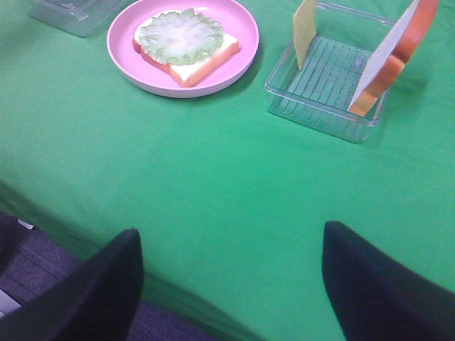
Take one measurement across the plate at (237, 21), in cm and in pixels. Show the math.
True size ≈ 19.7 cm
Edge pixels: (107, 49), (257, 49)
Apparent size = 257 - 107 = 150 px
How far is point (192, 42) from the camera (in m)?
0.485
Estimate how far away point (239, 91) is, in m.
0.471
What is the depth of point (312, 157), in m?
0.415
